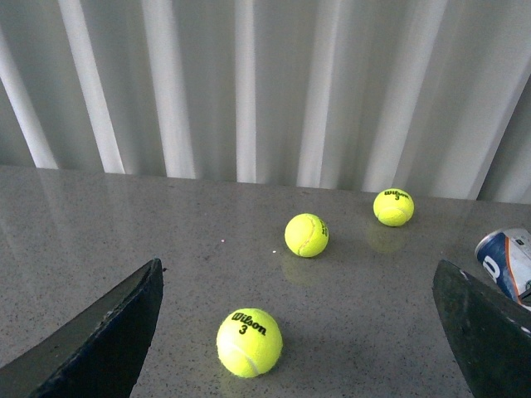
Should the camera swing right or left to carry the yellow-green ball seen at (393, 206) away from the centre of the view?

left

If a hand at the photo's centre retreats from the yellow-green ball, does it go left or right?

left

